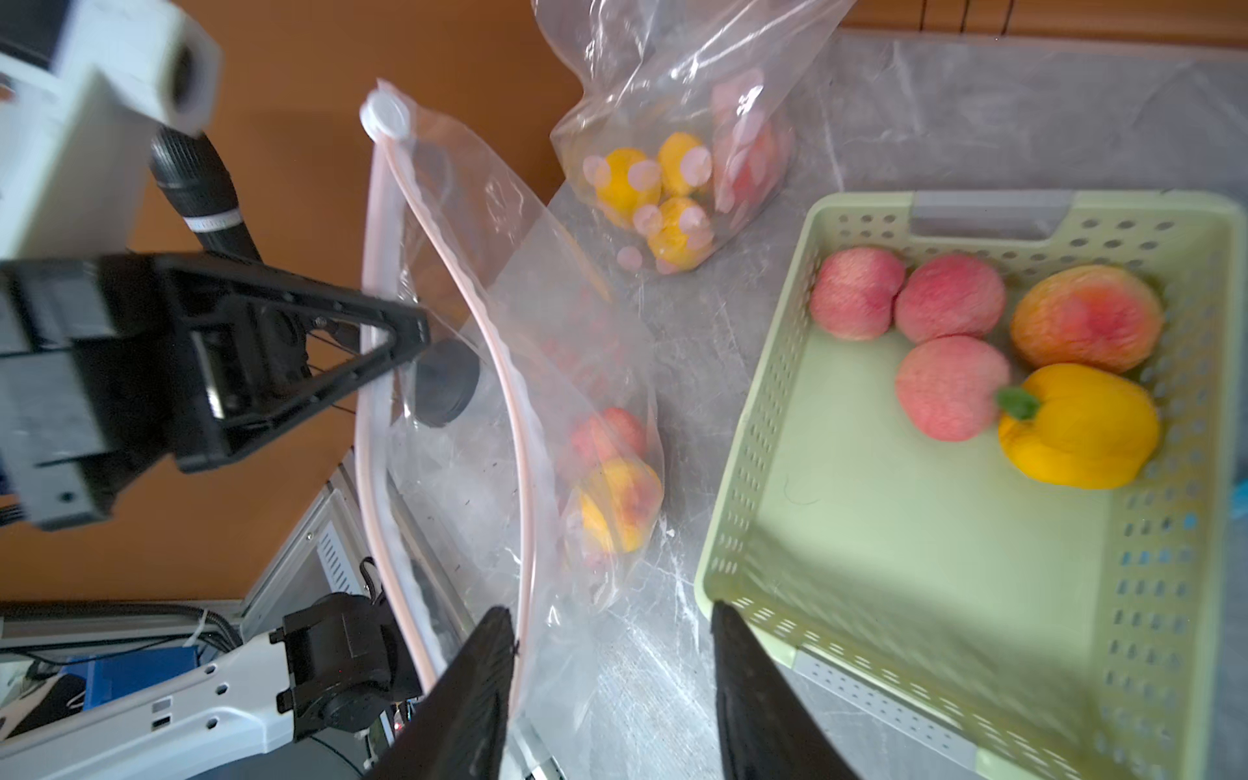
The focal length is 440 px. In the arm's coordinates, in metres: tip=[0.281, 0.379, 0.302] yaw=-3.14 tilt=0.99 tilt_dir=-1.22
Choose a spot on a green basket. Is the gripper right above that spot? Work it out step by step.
Green basket: pixel (994, 605)
Going straight down, the gripper lands at: (784, 615)
Offset right in the image ≈ 0.122 m
Offset up in the image ≈ 0.007 m
Image right, in the arm's axes = (cos(yaw), sin(yaw)) = (cos(-3.14), sin(-3.14)) = (-1.000, -0.002)
Image up, in the arm's axes = (-sin(yaw), cos(yaw)) = (0.002, -1.000)
Move = offset right · image right + offset up · image up = 0.122 · (-1.000, -0.002) + 0.007 · (0.002, -1.000) = (-0.122, -0.007) m
Goal = tip + move = (0.281, 0.379) + (-0.122, -0.007) = (0.159, 0.372) m
Length of the move = √((-0.122)² + (-0.007)²) = 0.122 m
Lined up (within 0.02 m)? 0.122 ≥ 0.02, so no
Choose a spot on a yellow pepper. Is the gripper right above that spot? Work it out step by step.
Yellow pepper: pixel (1081, 424)
Going straight down, the gripper lands at: (784, 615)
Offset right in the image ≈ 0.173 m
Offset up in the image ≈ 0.090 m
Image right, in the arm's axes = (cos(yaw), sin(yaw)) = (cos(-3.14), sin(-3.14)) = (-1.000, -0.002)
Image up, in the arm's axes = (-sin(yaw), cos(yaw)) = (0.002, -1.000)
Move = offset right · image right + offset up · image up = 0.173 · (-1.000, -0.002) + 0.090 · (0.002, -1.000) = (-0.173, -0.090) m
Goal = tip + move = (0.281, 0.379) + (-0.173, -0.090) = (0.108, 0.289) m
Length of the move = √((-0.173)² + (-0.090)²) = 0.195 m
Lined up (within 0.02 m)? 0.195 ≥ 0.02, so no
